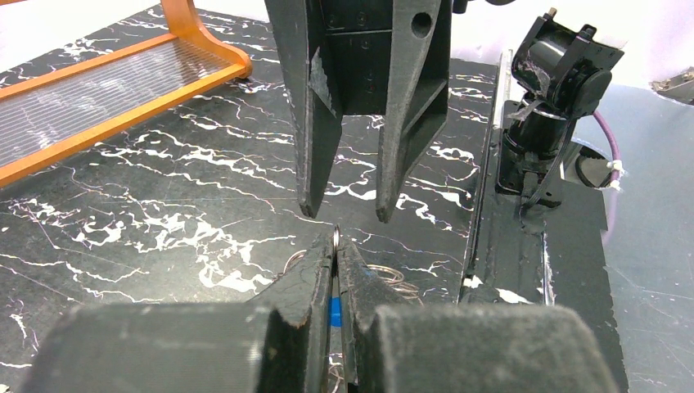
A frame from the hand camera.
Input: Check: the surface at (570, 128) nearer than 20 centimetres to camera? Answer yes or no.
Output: No.
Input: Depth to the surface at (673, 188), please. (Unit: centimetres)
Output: 40.9 centimetres.
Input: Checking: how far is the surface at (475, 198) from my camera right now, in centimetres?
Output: 38.6 centimetres.
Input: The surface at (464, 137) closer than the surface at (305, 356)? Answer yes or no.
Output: No.
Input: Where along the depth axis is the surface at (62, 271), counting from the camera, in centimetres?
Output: 30.2 centimetres.
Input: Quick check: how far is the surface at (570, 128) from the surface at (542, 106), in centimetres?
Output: 4.4 centimetres.
